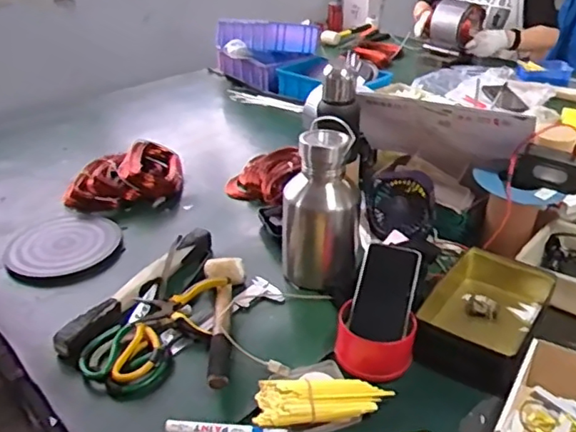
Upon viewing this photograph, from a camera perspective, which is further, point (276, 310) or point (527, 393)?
point (276, 310)

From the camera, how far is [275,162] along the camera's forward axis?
1.239 meters

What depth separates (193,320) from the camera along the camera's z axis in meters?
0.877

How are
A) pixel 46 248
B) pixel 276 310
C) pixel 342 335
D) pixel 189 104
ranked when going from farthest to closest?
1. pixel 189 104
2. pixel 46 248
3. pixel 276 310
4. pixel 342 335

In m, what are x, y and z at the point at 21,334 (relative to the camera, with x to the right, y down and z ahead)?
(-0.401, 0.178, 0.868)

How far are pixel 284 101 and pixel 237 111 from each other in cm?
15.1

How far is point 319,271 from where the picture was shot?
93.6cm

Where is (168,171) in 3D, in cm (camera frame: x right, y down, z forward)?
(-27.0, -10.1, 129.8)

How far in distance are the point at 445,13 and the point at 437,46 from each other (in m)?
0.112

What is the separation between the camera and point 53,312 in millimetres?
908

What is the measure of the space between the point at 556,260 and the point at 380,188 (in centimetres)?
32.5

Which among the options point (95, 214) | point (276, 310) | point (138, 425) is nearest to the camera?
point (138, 425)

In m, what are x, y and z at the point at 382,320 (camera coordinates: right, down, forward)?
(0.130, 0.143, 0.783)

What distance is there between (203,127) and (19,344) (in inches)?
41.88

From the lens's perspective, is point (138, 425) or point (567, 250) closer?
point (138, 425)

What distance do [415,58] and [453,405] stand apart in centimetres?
156.1

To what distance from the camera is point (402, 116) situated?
1.019 meters

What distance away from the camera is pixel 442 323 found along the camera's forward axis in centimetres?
87.2

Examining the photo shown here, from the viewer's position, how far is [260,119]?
62.37 inches

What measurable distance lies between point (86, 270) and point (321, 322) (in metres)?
0.433

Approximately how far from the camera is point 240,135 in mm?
1565

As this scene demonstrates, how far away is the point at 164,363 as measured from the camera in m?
0.789

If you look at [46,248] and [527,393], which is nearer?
[527,393]
